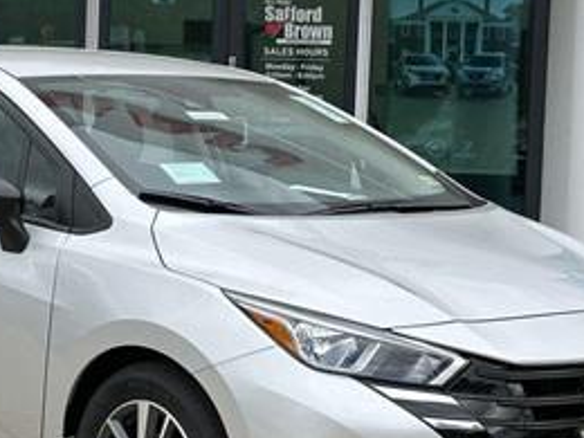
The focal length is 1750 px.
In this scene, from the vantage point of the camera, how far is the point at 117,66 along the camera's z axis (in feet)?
20.9

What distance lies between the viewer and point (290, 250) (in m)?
5.13

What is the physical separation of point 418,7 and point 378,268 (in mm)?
9106

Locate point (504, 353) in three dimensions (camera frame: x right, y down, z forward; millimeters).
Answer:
(577, 368, 4817)

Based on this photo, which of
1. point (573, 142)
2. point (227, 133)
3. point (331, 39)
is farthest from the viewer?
point (331, 39)

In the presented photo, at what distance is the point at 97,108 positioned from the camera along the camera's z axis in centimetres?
588

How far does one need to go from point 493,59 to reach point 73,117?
8.73 m

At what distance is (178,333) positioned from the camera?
493cm

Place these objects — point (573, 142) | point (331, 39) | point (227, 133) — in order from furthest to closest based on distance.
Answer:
1. point (331, 39)
2. point (573, 142)
3. point (227, 133)

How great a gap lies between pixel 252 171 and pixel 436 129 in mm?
8408

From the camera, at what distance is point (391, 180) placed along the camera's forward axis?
20.5ft

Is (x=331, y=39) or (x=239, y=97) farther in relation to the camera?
(x=331, y=39)

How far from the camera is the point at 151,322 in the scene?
5.00m

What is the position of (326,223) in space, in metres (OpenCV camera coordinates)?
(0.11, 0.01, 5.49)

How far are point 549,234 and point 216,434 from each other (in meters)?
1.66

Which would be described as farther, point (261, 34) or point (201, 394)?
point (261, 34)

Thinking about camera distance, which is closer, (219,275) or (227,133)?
(219,275)

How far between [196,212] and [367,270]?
2.07 ft

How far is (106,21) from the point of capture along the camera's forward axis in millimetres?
13526

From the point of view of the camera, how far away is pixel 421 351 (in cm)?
477

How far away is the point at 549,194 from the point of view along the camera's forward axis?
13969 millimetres

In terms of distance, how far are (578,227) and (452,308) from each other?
22.4ft

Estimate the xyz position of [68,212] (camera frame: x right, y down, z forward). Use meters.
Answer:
(-0.70, -0.02, 5.47)
